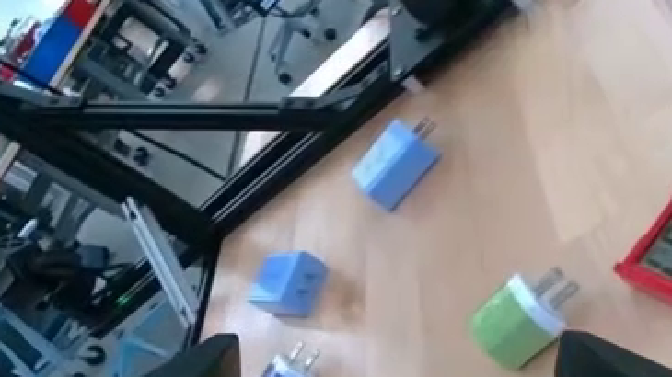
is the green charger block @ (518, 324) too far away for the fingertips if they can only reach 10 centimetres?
yes
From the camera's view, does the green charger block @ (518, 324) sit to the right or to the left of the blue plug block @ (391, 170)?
right
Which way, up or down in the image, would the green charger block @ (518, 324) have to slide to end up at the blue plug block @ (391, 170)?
up
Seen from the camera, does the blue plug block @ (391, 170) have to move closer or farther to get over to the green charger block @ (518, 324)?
closer
